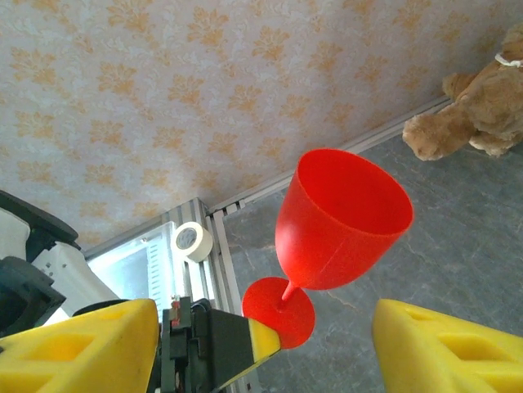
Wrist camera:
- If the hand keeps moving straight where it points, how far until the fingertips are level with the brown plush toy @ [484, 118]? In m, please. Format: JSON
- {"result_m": 0.293}
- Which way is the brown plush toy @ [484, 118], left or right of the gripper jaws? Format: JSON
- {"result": "right"}
